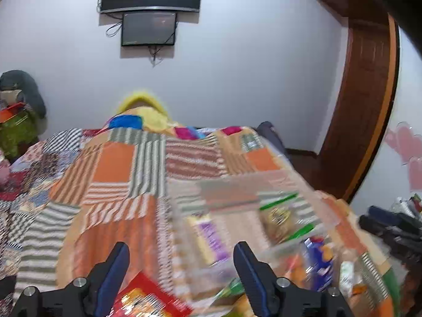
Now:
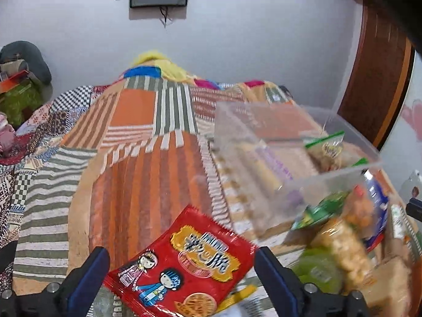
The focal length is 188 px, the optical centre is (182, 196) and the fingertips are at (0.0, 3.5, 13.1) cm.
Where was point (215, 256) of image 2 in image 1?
[153, 312]
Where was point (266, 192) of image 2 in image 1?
[202, 265]
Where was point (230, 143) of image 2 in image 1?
[181, 216]
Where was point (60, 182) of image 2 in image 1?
[49, 237]
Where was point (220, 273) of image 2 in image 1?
out of view
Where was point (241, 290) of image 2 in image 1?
out of view
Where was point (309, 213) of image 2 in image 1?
[229, 286]
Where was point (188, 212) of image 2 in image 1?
[139, 277]
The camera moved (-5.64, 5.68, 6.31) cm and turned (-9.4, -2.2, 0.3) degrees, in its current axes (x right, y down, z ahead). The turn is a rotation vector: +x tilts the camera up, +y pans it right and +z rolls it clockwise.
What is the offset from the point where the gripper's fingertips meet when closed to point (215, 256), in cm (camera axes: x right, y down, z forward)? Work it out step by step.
In image 1: (153, 312)
Lens distortion: too large to triangulate
Depth ≈ 15.7 cm
Right of the camera ≈ 2.9 cm
Down from the camera ≈ 5.3 cm
Offset = (right, down, depth) - fingertips = (2.9, 5.3, 15.7) - (0.0, 3.5, 13.1) = (2.9, 1.8, 2.6) cm
Between the fingers? no
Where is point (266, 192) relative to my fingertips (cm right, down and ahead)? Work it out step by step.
In image 1: (202, 265)
Lens distortion: too large to triangulate
Depth ≈ 16.2 cm
Right of the camera ≈ 7.8 cm
Down from the camera ≈ -0.3 cm
Offset = (right, down, depth) - fingertips = (7.8, -0.3, 16.2) - (0.0, 3.5, 13.1) = (7.8, -3.8, 3.1) cm
Between the fingers? no
